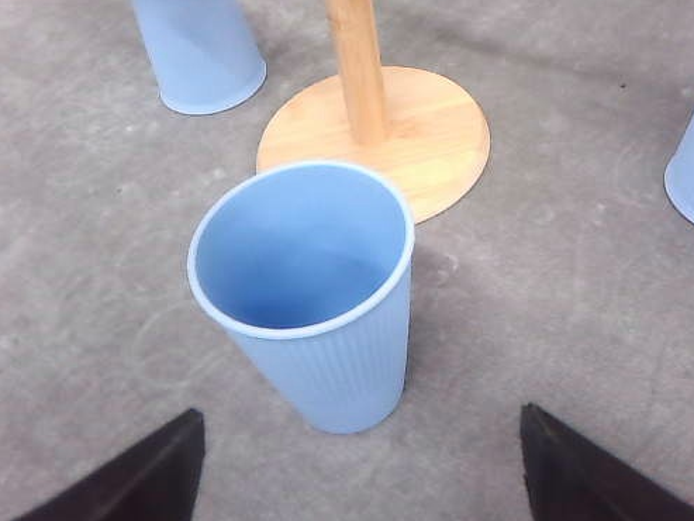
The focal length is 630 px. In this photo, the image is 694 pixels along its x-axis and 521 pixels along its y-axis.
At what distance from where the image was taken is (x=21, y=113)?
20.14 inches

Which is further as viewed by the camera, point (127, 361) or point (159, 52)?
point (159, 52)

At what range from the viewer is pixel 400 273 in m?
0.22

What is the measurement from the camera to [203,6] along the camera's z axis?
42.8 cm

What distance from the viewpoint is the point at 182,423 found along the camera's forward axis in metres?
0.12

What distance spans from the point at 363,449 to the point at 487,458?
5.5 cm

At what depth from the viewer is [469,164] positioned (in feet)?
1.26

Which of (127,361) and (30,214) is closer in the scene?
(127,361)

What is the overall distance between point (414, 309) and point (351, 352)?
113 millimetres

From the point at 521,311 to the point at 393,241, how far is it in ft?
0.35

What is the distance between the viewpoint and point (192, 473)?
0.379 ft

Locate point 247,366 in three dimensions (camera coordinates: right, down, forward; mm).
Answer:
(-51, 55, 328)

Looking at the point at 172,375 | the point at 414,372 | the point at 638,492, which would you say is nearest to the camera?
the point at 638,492

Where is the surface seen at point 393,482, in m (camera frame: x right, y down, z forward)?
(0.020, 0.097, 0.277)

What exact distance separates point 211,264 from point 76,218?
22.1 centimetres

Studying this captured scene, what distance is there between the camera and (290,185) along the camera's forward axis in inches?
10.17

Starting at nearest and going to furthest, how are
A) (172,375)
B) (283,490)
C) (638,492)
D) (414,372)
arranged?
(638,492)
(283,490)
(414,372)
(172,375)

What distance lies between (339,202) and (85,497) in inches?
7.31

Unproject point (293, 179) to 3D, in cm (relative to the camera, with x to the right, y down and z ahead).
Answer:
(-2.1, -3.3, 25.7)

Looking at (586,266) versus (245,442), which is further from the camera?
(586,266)

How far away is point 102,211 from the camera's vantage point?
42.2cm

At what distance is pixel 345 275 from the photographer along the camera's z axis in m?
0.29

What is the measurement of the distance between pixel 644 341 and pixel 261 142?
25.8cm
